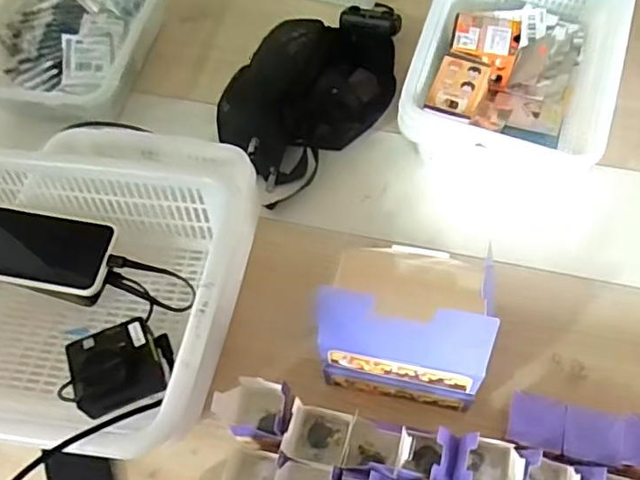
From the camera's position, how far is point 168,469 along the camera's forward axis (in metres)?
0.711

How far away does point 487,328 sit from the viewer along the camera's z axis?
56.1 cm

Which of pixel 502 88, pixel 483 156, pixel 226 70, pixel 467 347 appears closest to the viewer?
pixel 467 347

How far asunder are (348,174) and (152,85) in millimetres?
394

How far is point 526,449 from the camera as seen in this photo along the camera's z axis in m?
0.611

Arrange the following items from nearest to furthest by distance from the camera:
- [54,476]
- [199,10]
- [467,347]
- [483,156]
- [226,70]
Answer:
1. [467,347]
2. [54,476]
3. [483,156]
4. [226,70]
5. [199,10]

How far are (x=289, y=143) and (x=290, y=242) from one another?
154mm

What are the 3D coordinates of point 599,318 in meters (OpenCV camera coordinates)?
(0.370, 0.104, 0.761)

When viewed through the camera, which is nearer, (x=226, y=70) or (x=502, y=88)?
(x=502, y=88)

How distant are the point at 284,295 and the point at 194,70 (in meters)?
0.454

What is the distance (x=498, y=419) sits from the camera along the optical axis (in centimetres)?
71.1

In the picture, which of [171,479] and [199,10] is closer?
[171,479]

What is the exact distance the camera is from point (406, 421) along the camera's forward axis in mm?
717

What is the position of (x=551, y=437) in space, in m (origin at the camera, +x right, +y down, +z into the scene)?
(0.257, 0.219, 0.635)

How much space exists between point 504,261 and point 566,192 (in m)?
0.127

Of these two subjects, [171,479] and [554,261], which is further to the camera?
[554,261]

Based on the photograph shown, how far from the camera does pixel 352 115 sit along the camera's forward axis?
3.091 ft

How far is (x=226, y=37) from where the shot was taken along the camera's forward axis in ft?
3.683

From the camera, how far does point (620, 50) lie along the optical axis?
0.806 metres

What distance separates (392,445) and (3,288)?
0.469m

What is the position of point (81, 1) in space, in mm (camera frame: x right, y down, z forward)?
(-420, -421, 1062)

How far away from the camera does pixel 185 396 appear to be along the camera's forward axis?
474mm

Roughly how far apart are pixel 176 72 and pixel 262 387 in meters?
0.624
